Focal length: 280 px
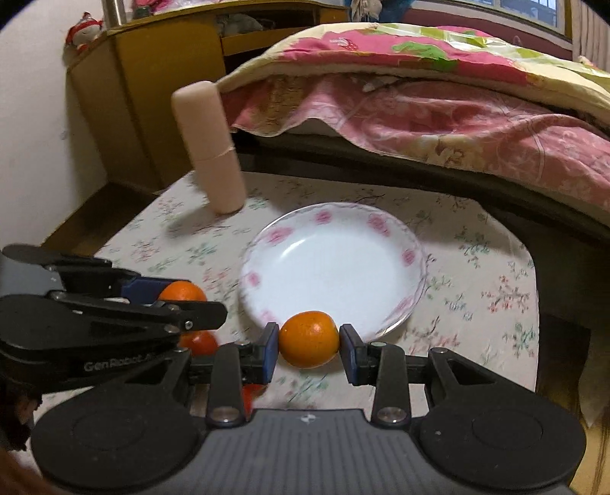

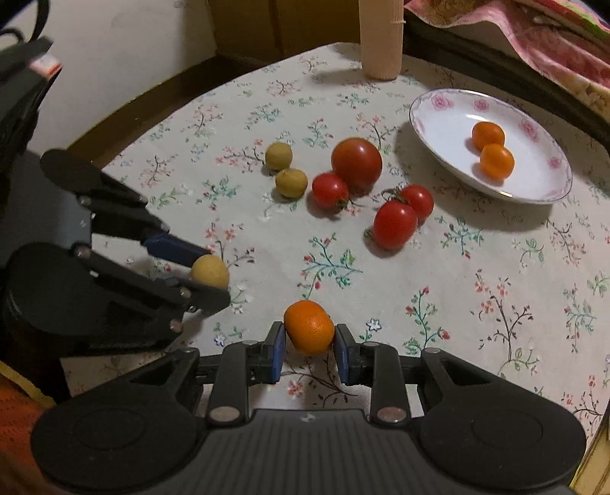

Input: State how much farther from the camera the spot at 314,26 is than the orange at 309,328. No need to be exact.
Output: 47 centimetres.
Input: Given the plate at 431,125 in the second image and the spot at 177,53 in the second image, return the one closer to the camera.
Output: The plate at 431,125 in the second image.
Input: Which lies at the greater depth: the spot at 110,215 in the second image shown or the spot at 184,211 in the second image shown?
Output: The spot at 184,211 in the second image shown.
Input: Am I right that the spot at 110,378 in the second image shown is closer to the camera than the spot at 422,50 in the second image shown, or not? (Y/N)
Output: Y.
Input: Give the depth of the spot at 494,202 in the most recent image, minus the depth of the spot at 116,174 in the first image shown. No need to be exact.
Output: -64 centimetres.
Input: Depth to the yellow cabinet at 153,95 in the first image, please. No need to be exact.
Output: 57 centimetres.
